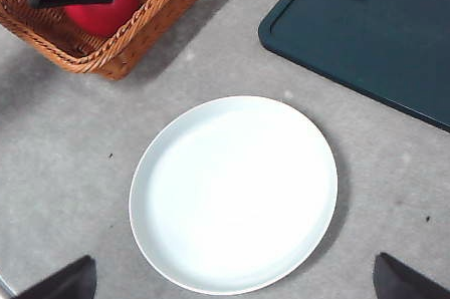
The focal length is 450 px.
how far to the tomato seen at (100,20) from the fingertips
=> 44.3 centimeters
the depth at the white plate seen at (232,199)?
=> 40.3 centimeters
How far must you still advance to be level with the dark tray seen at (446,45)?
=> 32.5 centimeters
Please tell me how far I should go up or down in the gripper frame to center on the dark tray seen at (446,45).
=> up by 1.9 centimeters
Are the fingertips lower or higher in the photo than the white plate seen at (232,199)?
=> lower
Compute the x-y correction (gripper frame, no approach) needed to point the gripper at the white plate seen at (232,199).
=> left by 0.3 centimeters, down by 10.6 centimeters
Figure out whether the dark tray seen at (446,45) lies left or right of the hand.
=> right
